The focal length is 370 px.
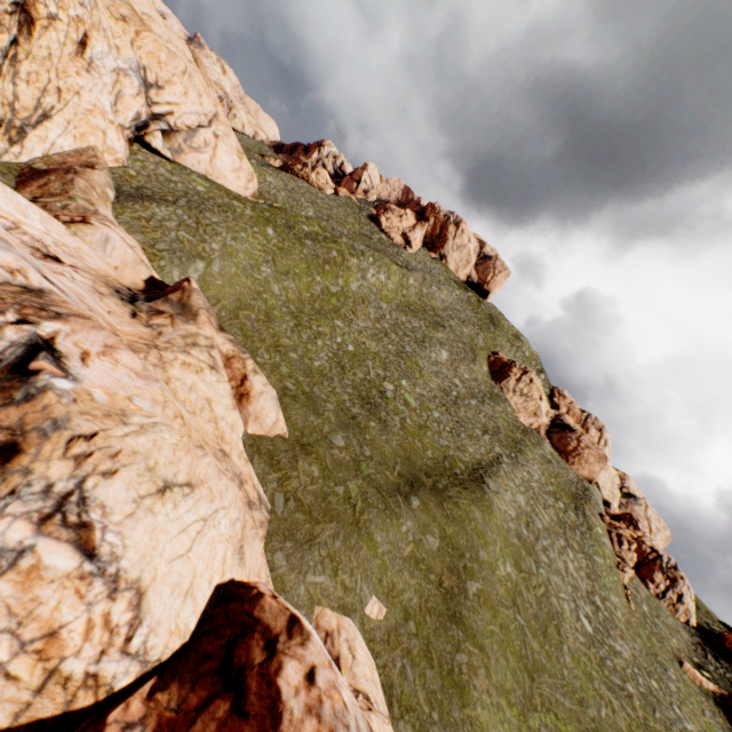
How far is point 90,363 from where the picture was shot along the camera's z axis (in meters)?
9.75

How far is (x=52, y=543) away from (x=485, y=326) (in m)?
75.3

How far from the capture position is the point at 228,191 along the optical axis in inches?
1519

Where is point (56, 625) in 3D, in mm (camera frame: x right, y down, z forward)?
(-6247, 5231, 7391)

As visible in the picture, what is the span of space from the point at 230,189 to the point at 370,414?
1239 inches

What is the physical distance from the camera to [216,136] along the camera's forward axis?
38.3 metres

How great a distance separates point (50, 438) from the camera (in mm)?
7762

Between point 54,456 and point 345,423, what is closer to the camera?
point 54,456

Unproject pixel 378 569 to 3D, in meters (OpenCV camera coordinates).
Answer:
(0.61, 10.31, 18.58)

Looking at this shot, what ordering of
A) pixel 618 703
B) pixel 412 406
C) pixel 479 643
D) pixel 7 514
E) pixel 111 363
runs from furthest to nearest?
pixel 412 406
pixel 618 703
pixel 479 643
pixel 111 363
pixel 7 514

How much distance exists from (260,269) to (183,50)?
22448 millimetres

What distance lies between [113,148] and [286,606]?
1368 inches

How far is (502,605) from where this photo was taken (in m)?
22.6

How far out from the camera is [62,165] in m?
24.8

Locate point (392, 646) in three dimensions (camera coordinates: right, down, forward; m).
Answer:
(1.17, 12.25, 15.97)

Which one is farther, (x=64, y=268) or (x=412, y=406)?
(x=412, y=406)

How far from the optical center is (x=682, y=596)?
43719mm

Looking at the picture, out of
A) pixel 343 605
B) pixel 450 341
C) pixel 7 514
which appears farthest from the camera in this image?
pixel 450 341

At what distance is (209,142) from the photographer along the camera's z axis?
3809 cm

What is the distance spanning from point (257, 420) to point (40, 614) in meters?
13.7

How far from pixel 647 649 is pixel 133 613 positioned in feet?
141

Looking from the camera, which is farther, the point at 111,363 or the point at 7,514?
the point at 111,363

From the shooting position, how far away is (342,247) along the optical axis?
47625mm
